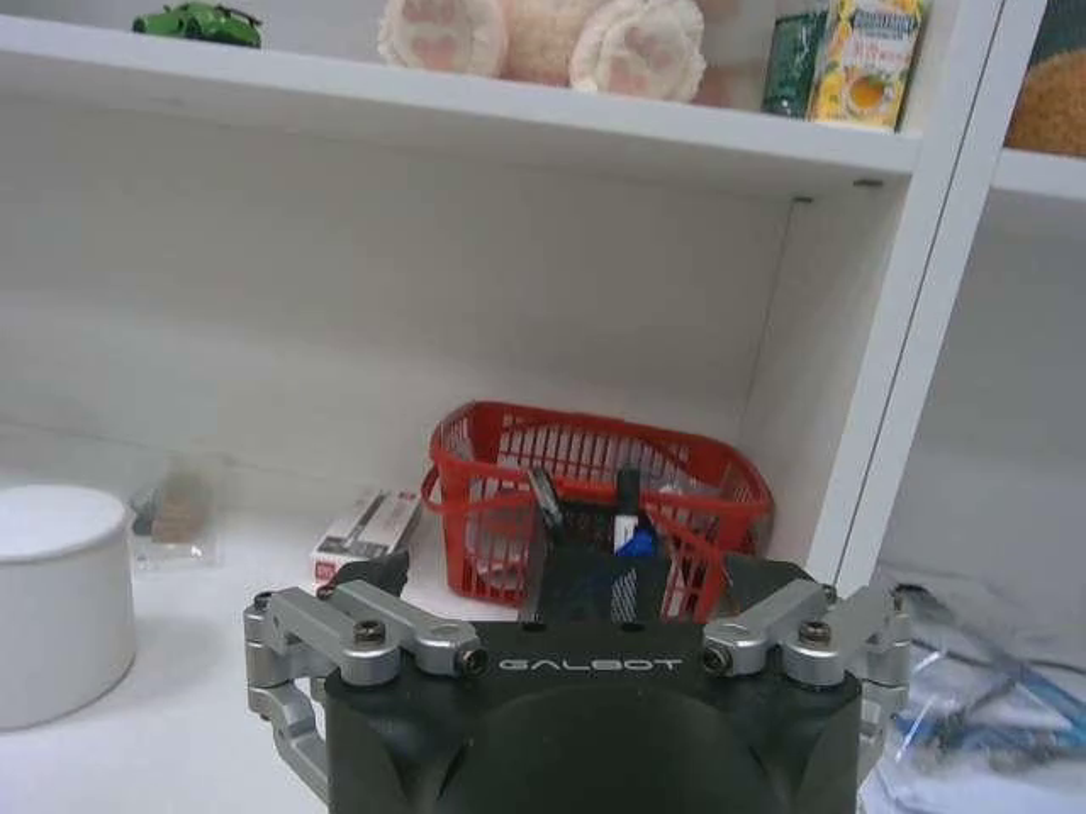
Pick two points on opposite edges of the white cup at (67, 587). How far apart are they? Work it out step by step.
True span ~ 12.0 cm
Edges: (67, 485), (67, 714)
Span in pixels = 714 - 485 = 229 px
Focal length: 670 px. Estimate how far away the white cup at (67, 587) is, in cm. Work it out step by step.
Depth = focal length * true span / span in pixels = 670 * 12.0 / 229 = 35.1 cm
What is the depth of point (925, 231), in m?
0.33
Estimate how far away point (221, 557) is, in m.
0.51
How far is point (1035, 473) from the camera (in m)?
0.59
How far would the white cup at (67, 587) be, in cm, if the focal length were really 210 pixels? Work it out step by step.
Depth = focal length * true span / span in pixels = 210 * 12.0 / 229 = 11.0 cm
